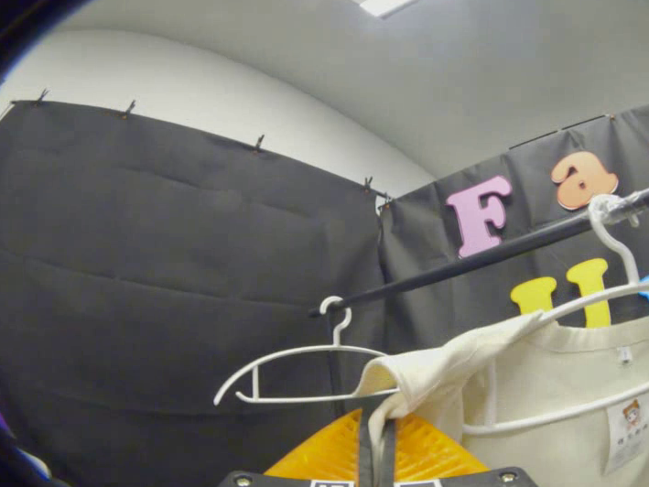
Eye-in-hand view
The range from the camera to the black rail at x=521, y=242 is 266 millimetres.
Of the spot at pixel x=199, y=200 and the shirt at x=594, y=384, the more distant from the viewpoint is the spot at pixel x=199, y=200.
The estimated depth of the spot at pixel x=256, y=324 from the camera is 924 millimetres.
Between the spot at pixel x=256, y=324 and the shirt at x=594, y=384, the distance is 927 millimetres.
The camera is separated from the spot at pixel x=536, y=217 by 900 millimetres.
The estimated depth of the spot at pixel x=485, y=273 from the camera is 962 millimetres.
